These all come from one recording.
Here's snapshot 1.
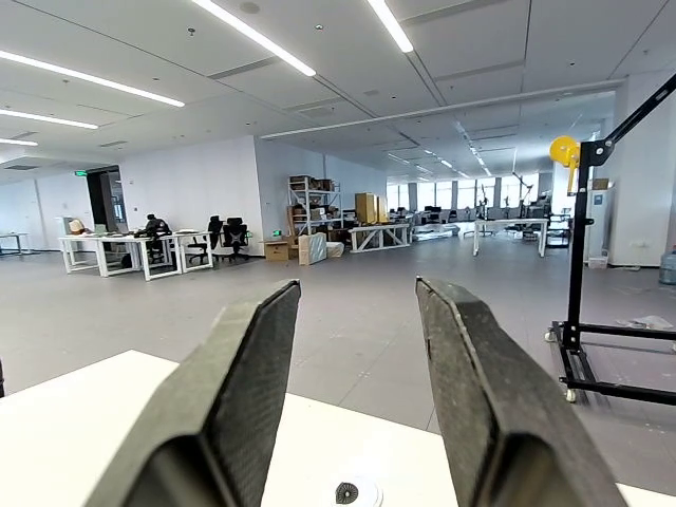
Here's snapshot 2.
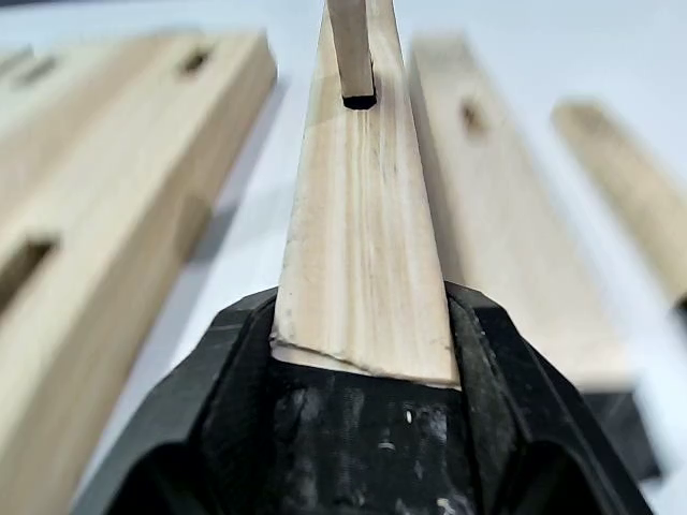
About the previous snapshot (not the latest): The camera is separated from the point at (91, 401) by 20.5 inches.
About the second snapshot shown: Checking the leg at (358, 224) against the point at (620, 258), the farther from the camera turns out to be the point at (620, 258).
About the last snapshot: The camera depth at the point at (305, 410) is 2.9 inches.
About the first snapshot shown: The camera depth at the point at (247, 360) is 2.5 inches.
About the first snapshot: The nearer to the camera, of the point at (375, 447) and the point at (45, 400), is the point at (375, 447).
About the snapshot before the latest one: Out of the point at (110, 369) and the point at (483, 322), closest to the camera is the point at (483, 322).
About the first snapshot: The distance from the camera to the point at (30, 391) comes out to 22.2 inches.
